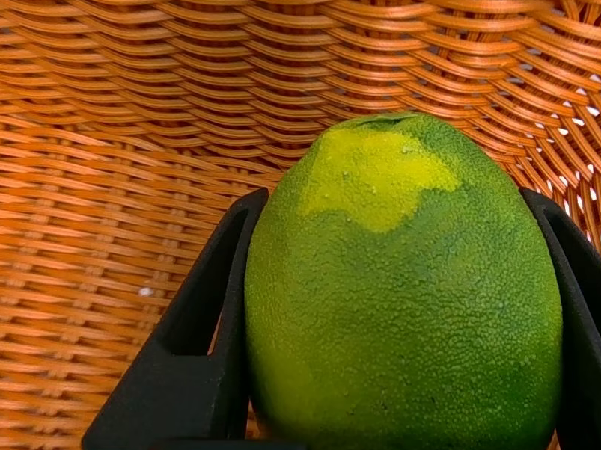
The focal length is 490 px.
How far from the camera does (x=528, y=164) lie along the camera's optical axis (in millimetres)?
162

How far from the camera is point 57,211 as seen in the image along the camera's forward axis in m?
0.186

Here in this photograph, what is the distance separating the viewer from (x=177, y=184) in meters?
0.191

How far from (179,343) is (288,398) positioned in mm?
24

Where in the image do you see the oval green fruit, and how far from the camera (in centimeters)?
[400, 300], 7.7 centimeters

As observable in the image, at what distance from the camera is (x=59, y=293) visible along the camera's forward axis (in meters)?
0.178

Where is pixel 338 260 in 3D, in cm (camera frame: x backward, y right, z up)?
(-8.2, 0.7, -0.6)

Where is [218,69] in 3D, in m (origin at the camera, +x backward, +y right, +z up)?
(-0.151, -0.024, 0.047)

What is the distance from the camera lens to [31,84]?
0.175 metres

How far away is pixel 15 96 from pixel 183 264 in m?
0.084

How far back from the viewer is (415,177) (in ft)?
0.276

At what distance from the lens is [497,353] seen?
77 millimetres

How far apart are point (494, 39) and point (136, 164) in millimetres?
135

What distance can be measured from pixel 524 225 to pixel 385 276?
0.032m

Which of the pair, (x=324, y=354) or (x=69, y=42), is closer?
(x=324, y=354)

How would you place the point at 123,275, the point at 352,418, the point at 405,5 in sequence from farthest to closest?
the point at 123,275, the point at 405,5, the point at 352,418

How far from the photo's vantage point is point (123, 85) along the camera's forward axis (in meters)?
0.167

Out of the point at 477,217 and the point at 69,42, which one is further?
the point at 69,42
